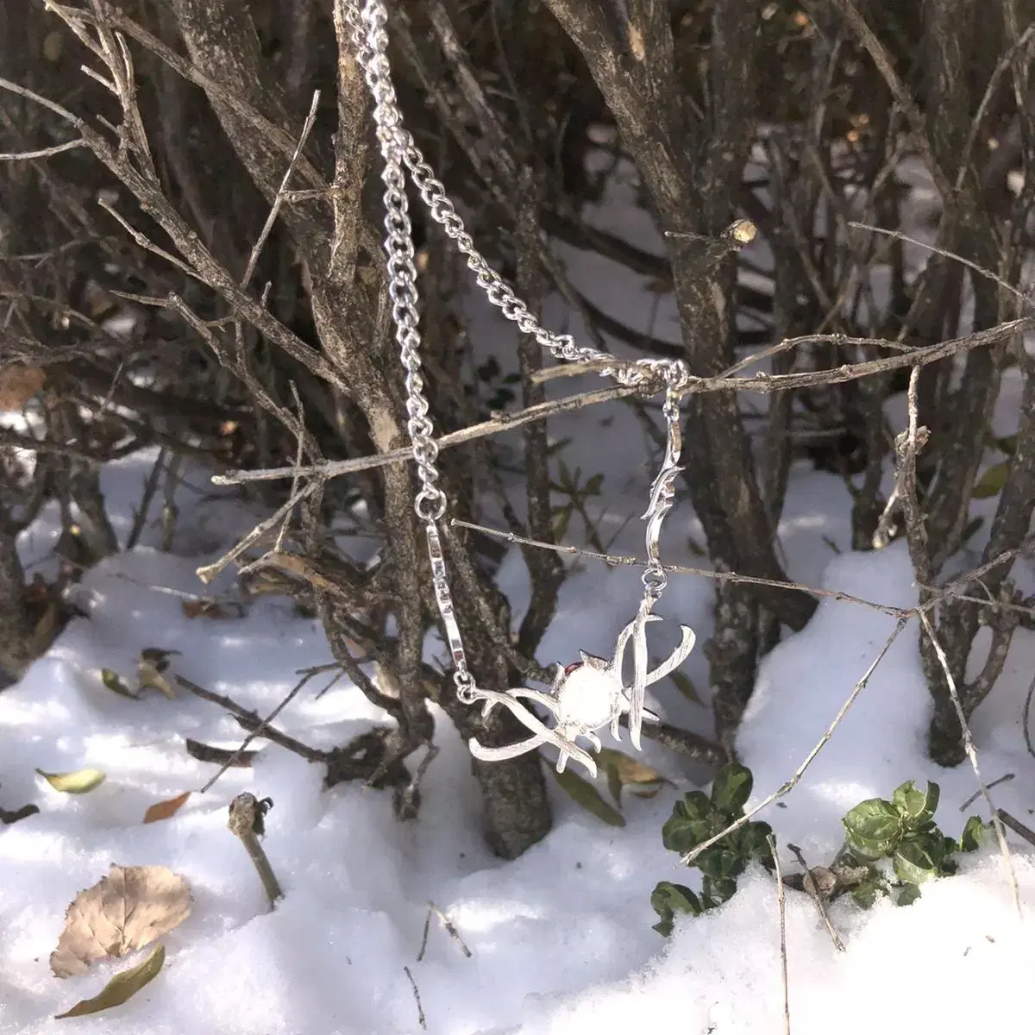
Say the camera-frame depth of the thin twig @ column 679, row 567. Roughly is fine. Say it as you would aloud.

three hundred forty millimetres

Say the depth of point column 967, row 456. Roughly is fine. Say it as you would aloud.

four hundred sixteen millimetres

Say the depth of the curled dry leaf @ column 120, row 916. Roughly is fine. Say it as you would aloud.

three hundred ninety-five millimetres

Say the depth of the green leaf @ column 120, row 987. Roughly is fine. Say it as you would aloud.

three hundred seventy-eight millimetres

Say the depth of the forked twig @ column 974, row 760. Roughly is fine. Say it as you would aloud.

three hundred twenty-one millimetres

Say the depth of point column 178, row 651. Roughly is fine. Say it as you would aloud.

five hundred sixteen millimetres

